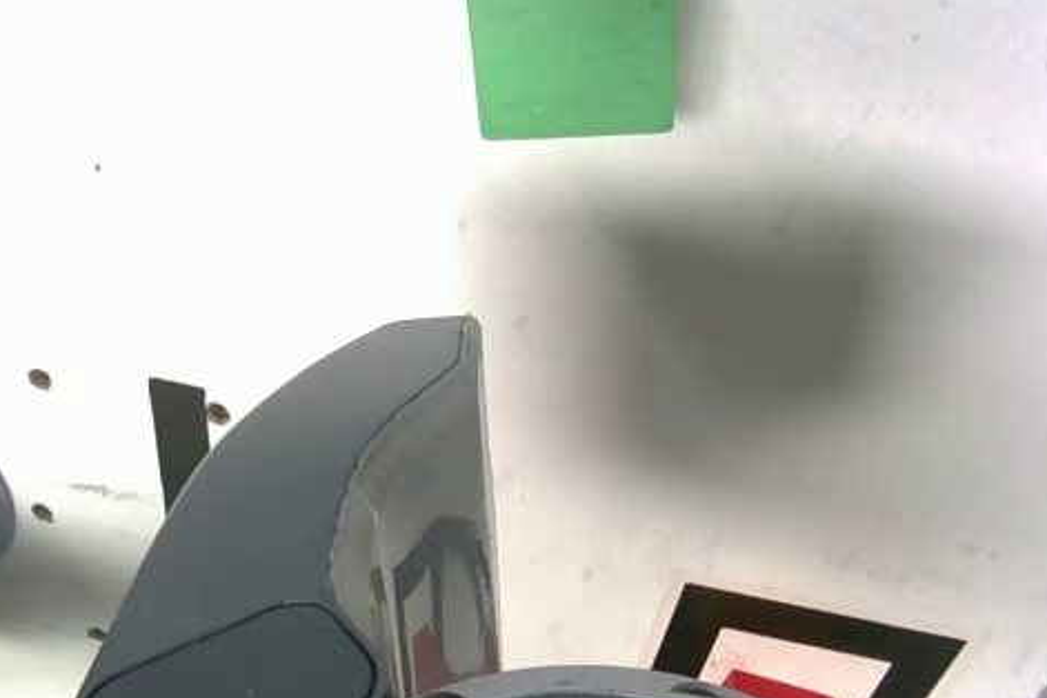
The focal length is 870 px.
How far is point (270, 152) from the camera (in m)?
0.23
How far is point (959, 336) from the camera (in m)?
0.23
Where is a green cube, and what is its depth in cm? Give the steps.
Location: (576, 21)
Edges: (470, 30), (683, 13)
Size in the image = √((683 − 470)² + (30 − 13)²) = 214 px
Real size ≈ 4.1 cm
Distance from the camera = focal length × real size ÷ size in the image = 870 × 4.1 ÷ 214 = 16.7 cm
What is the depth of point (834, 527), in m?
0.28
